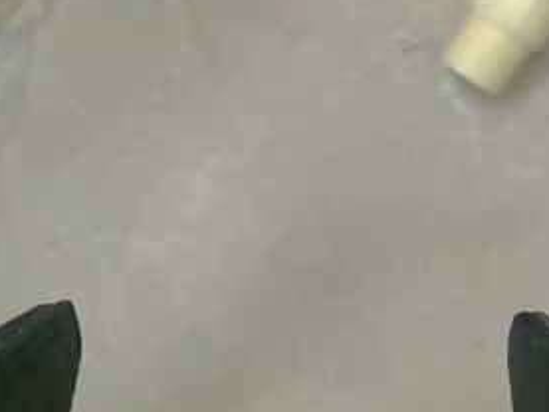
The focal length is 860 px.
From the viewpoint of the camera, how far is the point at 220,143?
344 millimetres

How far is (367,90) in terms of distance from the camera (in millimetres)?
323

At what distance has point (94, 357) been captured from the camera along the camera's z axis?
1.211 feet

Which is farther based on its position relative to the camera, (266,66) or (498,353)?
(266,66)

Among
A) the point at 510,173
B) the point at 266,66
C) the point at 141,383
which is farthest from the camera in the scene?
the point at 141,383

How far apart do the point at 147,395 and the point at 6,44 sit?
162 millimetres

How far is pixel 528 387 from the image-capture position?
13.0 centimetres

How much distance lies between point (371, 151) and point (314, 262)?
0.160 ft

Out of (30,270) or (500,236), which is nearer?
(500,236)

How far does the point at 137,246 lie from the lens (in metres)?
0.359

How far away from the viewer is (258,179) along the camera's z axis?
340 millimetres

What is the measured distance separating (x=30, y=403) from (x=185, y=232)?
0.227 meters

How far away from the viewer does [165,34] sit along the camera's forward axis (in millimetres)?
350

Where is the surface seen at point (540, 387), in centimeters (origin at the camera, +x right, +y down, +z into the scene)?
(3.9, 2.6, 12.3)

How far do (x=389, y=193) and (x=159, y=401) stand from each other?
0.426 feet

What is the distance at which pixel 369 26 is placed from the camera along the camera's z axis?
32.1 centimetres

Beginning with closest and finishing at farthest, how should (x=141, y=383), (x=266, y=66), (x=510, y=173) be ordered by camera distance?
(x=510, y=173), (x=266, y=66), (x=141, y=383)

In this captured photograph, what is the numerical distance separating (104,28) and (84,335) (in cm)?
12.9

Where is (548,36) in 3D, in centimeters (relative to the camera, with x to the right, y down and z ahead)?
(9.4, -5.8, 28.4)

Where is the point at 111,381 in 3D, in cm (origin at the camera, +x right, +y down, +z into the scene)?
(-6.8, 7.3, 36.7)

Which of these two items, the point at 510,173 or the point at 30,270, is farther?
the point at 30,270

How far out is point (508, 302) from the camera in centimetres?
30.9

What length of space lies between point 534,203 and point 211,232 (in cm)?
12.7
